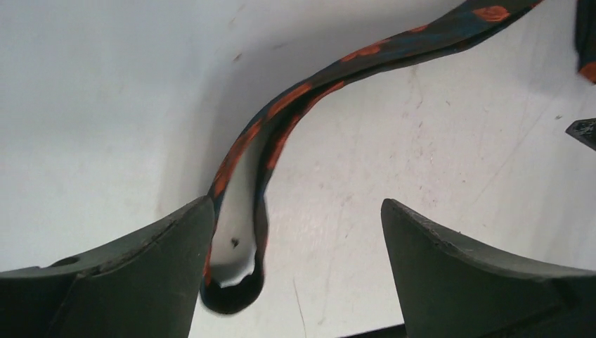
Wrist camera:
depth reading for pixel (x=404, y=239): 5 inches.
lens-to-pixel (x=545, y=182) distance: 15 inches.
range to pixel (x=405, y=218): 5 inches.
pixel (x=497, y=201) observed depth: 14 inches.
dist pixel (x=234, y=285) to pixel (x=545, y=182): 16 inches.
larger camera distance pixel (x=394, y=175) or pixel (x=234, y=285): Pixel (x=394, y=175).
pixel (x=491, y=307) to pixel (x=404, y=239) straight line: 2 inches.
